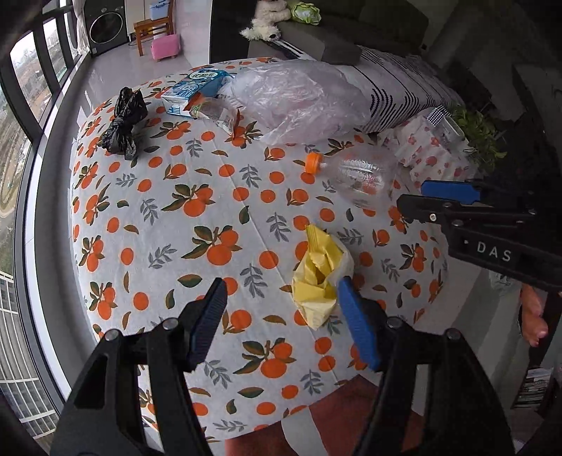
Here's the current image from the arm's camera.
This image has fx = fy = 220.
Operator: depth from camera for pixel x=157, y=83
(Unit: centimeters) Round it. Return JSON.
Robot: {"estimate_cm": 32}
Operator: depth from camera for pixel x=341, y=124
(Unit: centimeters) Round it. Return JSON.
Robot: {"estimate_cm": 25}
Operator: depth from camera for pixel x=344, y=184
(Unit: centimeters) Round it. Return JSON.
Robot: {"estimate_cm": 29}
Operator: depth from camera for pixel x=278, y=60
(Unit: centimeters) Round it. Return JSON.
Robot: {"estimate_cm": 42}
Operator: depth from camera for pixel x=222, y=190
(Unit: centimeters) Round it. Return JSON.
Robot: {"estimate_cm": 25}
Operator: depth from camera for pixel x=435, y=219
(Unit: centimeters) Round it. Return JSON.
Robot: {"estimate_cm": 11}
